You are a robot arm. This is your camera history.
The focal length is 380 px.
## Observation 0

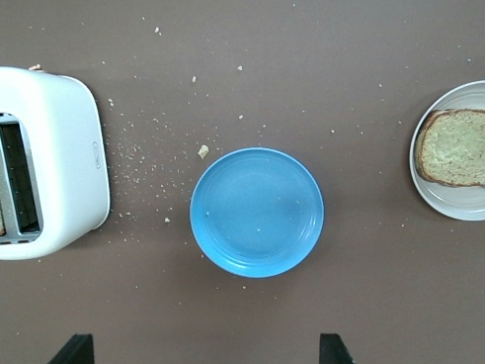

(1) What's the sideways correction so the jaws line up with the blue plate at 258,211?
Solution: right by 4.9 centimeters
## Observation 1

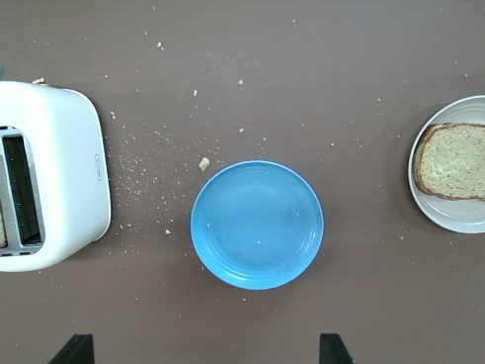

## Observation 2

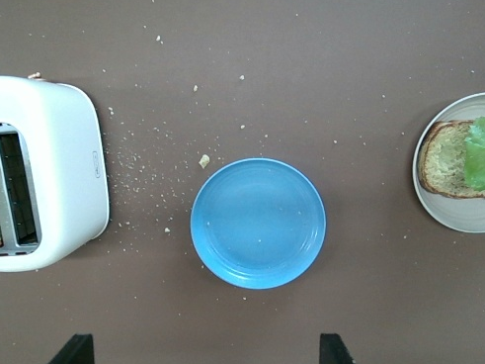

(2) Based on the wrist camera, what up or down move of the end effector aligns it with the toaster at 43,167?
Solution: up by 7.2 centimeters
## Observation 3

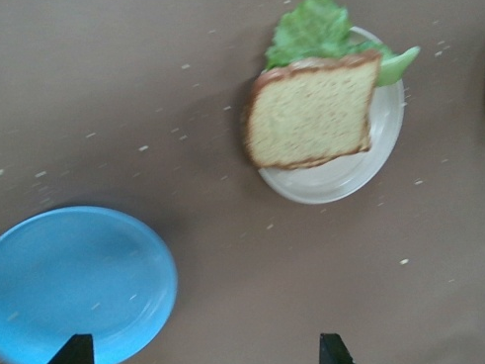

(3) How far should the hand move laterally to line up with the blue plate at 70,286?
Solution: left by 16.4 centimeters
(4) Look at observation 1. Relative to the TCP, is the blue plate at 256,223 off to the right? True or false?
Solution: true
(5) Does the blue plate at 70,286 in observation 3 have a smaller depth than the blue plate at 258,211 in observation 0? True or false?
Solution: true
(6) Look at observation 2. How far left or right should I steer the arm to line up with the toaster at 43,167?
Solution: left by 19.9 centimeters
